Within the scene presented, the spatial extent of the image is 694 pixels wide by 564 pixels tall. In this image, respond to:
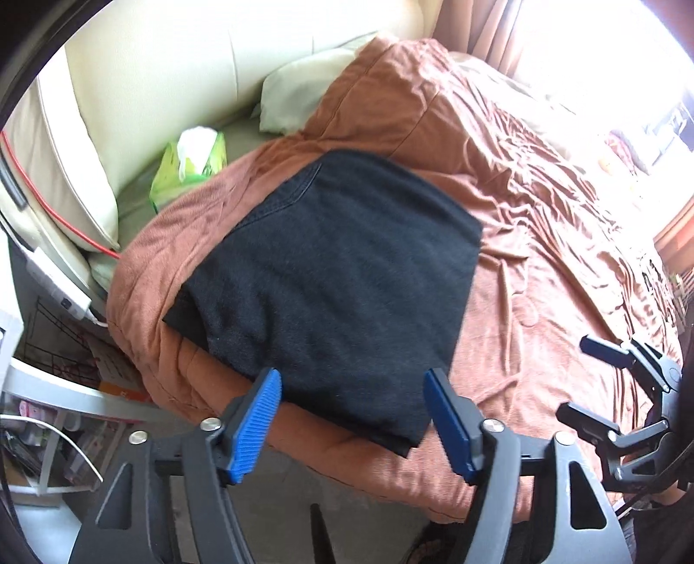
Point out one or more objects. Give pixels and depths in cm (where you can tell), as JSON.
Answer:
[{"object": "cream headboard", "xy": [174, 65]}, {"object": "brown blanket", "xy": [542, 243], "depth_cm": 39.1}, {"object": "black pants", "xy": [334, 278], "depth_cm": 23.3}, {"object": "red cable", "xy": [34, 192]}, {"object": "white power strip", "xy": [61, 291]}, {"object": "green tissue pack", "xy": [191, 169], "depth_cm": 23.6}]

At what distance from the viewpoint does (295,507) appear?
1.995 feet

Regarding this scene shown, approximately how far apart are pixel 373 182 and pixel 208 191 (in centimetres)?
19.0

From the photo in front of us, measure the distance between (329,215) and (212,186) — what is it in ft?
0.450

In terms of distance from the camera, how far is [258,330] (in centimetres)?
19.8

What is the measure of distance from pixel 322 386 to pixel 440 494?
0.528 feet

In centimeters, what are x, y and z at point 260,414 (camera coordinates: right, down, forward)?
(-3.3, 4.3, 9.1)

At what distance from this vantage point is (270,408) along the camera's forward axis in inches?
4.05

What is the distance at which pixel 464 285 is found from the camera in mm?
268

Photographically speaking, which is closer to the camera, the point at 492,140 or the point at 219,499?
the point at 219,499

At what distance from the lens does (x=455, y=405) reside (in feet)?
0.293

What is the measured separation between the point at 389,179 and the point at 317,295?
0.178 m

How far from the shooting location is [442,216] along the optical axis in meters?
0.293

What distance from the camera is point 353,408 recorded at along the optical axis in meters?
0.181

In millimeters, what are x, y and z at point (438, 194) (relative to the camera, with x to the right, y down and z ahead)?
(112, -133, 301)

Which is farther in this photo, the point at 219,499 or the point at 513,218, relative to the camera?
the point at 513,218

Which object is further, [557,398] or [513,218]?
[513,218]

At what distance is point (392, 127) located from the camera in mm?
335
